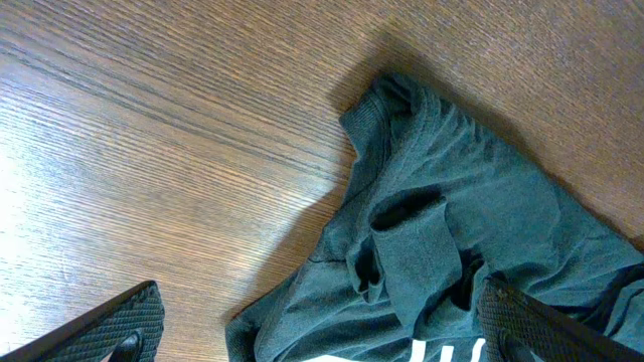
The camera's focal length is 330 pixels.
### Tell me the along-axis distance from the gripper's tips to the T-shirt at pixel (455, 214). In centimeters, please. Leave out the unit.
10.8

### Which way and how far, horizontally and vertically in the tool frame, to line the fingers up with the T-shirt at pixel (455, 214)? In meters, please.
right 0.086, down 0.039

